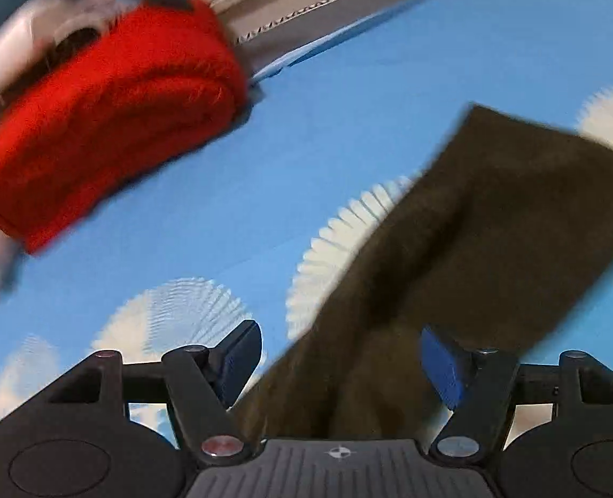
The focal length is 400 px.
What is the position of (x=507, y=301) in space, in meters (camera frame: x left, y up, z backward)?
(-0.148, -0.040, -0.267)

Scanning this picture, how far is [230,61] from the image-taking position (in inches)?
24.68

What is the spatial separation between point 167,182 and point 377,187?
410 millimetres

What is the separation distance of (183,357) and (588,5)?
0.783 meters

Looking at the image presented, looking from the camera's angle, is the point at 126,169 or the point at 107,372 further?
the point at 126,169

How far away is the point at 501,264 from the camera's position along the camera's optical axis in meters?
0.287

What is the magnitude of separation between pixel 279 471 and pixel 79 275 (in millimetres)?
689

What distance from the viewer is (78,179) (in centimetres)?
67.2

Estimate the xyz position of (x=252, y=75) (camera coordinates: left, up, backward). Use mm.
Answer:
(121, 368, -791)

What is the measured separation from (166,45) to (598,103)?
653 mm

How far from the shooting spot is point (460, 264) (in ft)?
0.985

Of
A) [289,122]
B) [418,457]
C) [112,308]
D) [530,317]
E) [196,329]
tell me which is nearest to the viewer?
[418,457]

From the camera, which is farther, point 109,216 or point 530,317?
point 109,216

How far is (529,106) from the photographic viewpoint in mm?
394

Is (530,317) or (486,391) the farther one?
(530,317)

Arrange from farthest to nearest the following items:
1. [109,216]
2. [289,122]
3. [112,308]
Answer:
[109,216] → [289,122] → [112,308]

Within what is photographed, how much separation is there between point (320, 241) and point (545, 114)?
0.962 feet

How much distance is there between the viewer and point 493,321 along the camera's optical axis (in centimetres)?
26.0

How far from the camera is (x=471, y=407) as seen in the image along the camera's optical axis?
68 millimetres

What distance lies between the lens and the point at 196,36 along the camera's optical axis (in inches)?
24.87

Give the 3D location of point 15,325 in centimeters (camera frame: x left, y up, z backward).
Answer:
(59.5, -15.7, -64.4)

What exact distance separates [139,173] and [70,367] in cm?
39.8

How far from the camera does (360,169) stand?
1.495 feet
